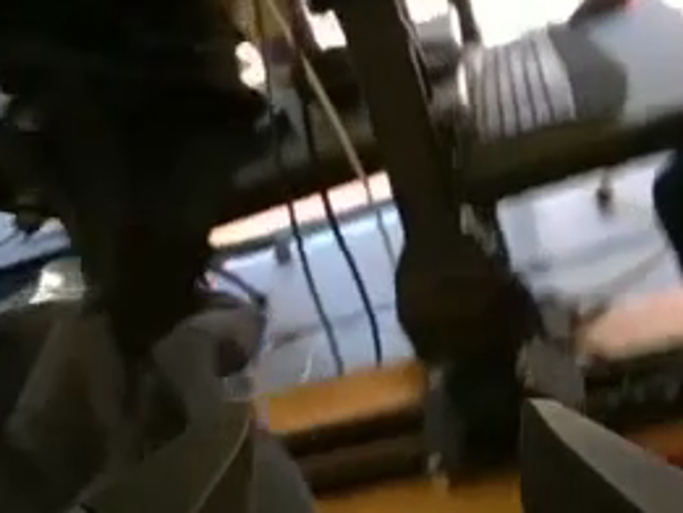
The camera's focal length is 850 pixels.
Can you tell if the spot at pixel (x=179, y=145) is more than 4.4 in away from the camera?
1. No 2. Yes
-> 2
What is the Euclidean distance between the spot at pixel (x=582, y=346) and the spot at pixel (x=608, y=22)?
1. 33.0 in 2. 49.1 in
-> 1
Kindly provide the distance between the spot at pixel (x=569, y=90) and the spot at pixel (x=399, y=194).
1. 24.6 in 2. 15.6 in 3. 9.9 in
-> 1
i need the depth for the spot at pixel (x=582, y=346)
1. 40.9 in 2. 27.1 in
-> 2
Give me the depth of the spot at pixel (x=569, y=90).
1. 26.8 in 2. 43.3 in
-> 2
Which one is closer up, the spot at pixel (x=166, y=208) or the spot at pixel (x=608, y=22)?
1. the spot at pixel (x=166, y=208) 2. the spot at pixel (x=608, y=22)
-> 1
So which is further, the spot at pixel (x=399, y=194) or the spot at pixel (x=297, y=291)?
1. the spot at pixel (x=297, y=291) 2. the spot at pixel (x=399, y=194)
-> 1
